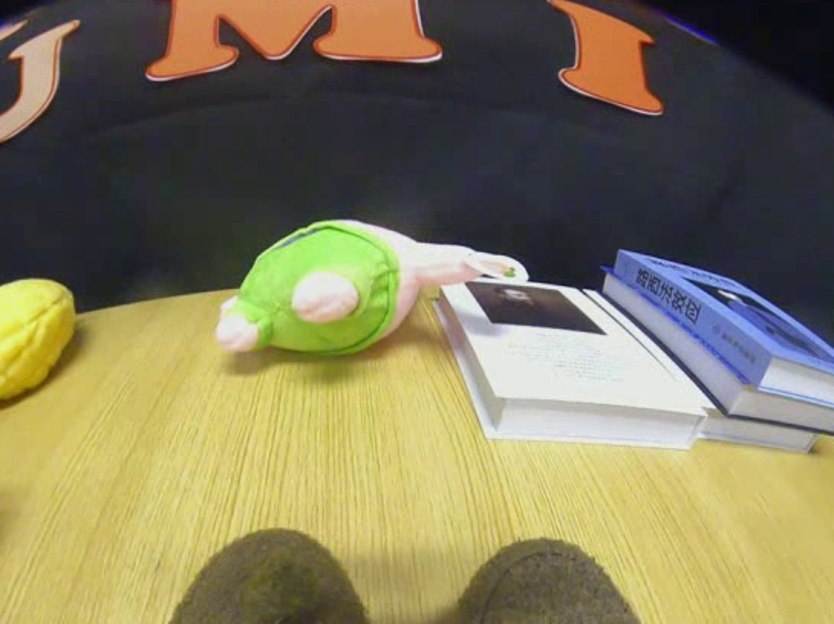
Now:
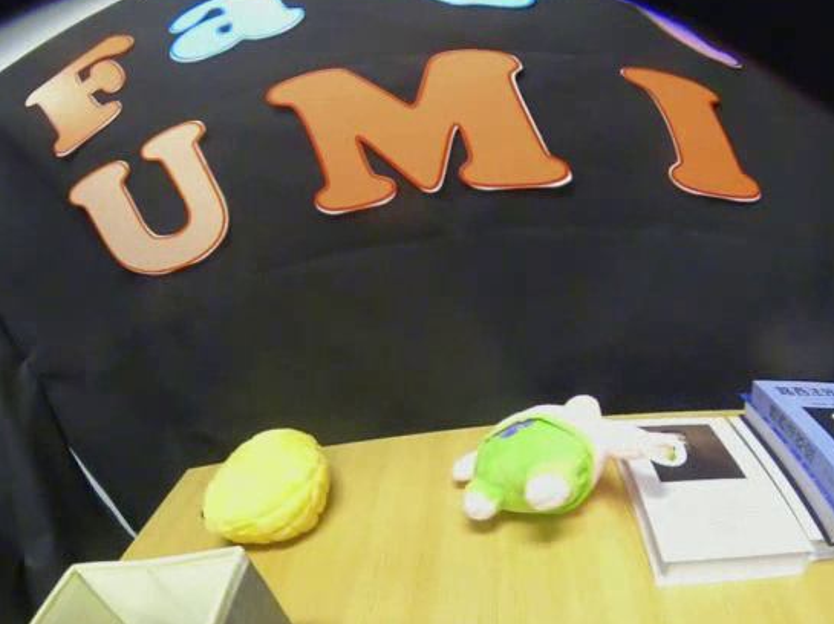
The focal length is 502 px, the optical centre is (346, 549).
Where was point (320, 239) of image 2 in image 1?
[141, 105]
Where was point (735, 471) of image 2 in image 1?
[591, 328]
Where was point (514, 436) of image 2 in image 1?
[292, 245]
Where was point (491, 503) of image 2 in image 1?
[254, 328]
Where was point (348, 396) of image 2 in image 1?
[137, 265]
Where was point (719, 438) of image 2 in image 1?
[570, 300]
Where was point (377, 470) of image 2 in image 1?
[140, 323]
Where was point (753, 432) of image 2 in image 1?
[614, 303]
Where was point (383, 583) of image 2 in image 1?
[98, 437]
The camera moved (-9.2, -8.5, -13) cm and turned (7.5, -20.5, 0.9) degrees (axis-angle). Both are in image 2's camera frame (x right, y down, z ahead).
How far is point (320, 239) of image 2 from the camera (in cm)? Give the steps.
In image 1: (141, 105)
Lens distortion: too large to triangulate
Depth ≈ 59.9 cm
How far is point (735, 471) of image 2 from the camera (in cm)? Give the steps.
In image 1: (591, 328)
Lens distortion: too large to triangulate
Depth ≈ 41.6 cm
